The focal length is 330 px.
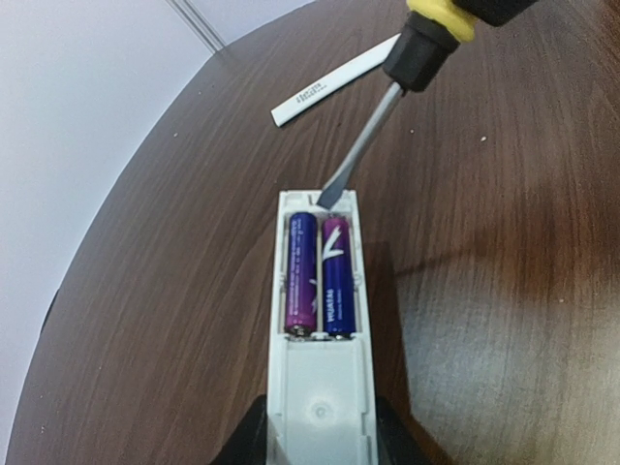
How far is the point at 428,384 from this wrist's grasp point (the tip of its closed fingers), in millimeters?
39

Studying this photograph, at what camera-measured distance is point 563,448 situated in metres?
0.067

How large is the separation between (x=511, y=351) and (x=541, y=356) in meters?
0.011

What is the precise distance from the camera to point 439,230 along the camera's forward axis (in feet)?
0.435

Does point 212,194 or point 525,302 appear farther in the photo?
point 212,194

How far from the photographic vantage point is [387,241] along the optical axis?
144 mm

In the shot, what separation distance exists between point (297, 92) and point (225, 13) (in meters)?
0.531

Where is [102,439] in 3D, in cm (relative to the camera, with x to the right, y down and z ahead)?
(-15.9, 14.5, 17.3)

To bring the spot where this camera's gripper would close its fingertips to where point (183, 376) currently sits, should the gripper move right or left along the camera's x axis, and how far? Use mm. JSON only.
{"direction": "left", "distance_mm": 78}

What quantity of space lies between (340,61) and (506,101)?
0.560 feet

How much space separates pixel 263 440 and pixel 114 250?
328 millimetres

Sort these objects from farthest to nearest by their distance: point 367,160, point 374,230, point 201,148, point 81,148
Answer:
point 81,148 > point 201,148 > point 367,160 > point 374,230

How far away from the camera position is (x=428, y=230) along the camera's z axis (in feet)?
0.445

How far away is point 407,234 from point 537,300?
0.063 m

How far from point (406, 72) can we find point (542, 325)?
0.092 m

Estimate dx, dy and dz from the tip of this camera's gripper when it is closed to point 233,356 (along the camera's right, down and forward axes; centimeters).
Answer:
(-4.4, 0.4, 6.1)

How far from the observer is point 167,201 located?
299 mm

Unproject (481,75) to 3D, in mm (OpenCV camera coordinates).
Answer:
(102, -104, 168)

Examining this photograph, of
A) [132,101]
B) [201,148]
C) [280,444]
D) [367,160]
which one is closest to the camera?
[280,444]

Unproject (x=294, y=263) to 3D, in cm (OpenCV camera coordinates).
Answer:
(-0.7, 0.7, 10.4)

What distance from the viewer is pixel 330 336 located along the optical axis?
0.298ft

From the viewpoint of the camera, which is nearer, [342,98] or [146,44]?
[342,98]

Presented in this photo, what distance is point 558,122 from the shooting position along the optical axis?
0.124 m

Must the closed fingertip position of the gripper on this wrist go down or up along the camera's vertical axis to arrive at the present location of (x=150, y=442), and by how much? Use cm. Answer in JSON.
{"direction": "down", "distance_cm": 6.5}

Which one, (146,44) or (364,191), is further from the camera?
(146,44)

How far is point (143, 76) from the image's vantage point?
530mm

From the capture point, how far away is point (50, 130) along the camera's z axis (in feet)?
1.329
